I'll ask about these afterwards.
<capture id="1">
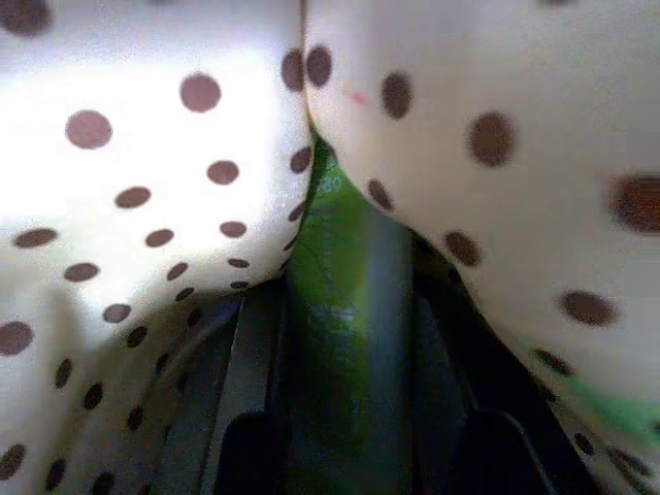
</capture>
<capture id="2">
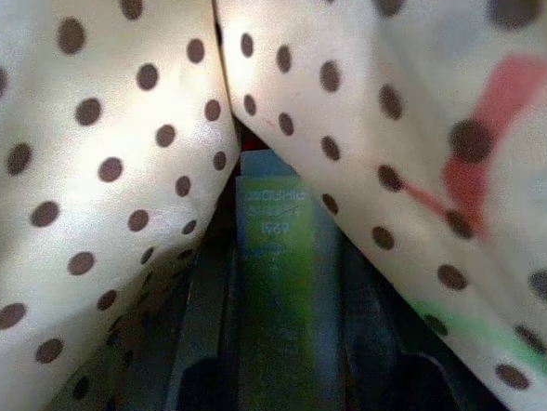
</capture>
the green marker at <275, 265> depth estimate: 82 millimeters
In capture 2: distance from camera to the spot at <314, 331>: 81 millimeters
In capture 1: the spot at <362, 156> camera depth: 59 millimeters
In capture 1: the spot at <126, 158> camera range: 56 millimeters
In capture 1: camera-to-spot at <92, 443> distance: 72 millimeters
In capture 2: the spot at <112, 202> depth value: 64 millimeters
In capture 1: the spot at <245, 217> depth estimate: 70 millimeters
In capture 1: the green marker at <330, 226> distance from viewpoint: 72 millimeters
